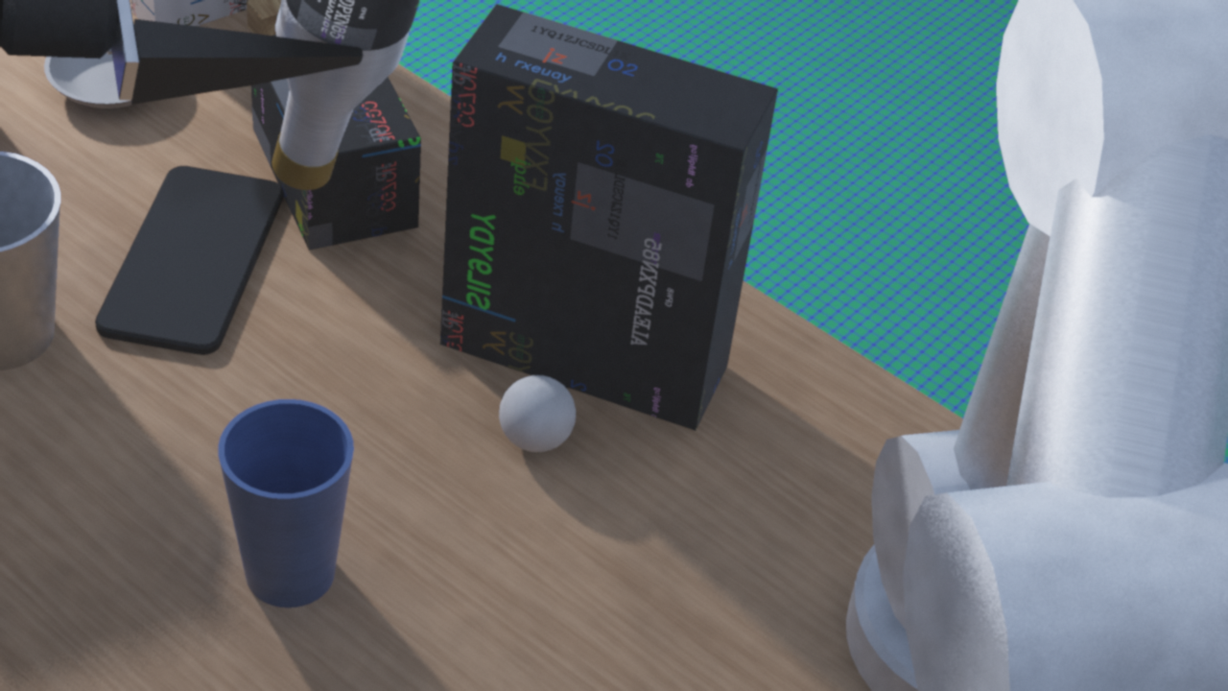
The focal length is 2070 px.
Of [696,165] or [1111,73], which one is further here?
[696,165]

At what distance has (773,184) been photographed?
7.537 ft

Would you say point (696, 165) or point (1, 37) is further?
point (696, 165)

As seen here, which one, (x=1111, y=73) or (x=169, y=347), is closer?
(x=1111, y=73)

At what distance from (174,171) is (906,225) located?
114.4 centimetres

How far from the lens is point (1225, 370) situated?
2.479ft

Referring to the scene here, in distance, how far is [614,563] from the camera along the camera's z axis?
3.644ft

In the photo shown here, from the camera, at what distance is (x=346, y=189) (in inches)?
48.84

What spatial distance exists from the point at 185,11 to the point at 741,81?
485mm

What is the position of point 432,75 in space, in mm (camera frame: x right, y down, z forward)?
(-209, -311, 2381)

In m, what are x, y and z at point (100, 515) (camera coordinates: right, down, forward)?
(-0.274, 0.091, 1.102)

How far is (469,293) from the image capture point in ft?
3.86

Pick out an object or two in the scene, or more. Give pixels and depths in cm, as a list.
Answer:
- ball [537, 414]: 113.3 cm
- cup [290, 524]: 101.2 cm

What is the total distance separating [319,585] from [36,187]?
285 millimetres

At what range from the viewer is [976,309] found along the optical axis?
85.88 inches

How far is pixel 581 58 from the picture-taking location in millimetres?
1082

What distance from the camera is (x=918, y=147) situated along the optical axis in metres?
2.37

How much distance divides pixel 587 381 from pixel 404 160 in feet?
0.59
